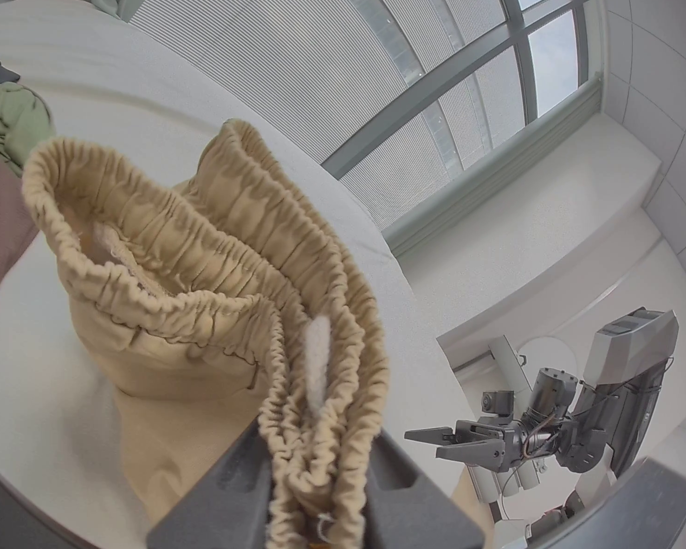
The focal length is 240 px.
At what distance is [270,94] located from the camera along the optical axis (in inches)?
38.53

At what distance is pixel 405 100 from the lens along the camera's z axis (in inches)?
47.67

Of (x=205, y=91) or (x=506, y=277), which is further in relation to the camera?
(x=506, y=277)

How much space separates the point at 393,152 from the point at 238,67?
3.288ft

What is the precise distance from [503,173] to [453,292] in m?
1.067

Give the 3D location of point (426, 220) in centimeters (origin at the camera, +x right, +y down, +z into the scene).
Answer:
(67.5, -42.9, 188.1)

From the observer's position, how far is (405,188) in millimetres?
1704

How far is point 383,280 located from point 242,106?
85.9 cm

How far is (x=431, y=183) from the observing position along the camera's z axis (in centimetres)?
174.0

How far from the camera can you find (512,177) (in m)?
1.785

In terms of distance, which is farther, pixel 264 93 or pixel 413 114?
pixel 413 114

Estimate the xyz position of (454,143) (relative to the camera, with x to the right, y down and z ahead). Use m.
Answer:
(0.805, -0.911, 1.517)

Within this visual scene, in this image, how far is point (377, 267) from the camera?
2.908 feet

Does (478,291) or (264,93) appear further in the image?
(478,291)

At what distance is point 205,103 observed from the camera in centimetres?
49.8

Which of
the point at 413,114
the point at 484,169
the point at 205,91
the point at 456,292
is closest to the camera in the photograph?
the point at 205,91

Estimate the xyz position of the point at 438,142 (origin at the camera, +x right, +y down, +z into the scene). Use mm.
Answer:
(660, -879, 1469)

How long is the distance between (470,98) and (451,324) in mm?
1647

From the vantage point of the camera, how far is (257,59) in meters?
0.820

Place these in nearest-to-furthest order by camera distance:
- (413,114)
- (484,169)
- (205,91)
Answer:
(205,91) → (413,114) → (484,169)

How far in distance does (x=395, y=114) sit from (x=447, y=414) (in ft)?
4.763

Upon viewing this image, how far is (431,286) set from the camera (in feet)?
6.661

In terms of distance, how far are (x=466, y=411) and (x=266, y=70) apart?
1.724 m
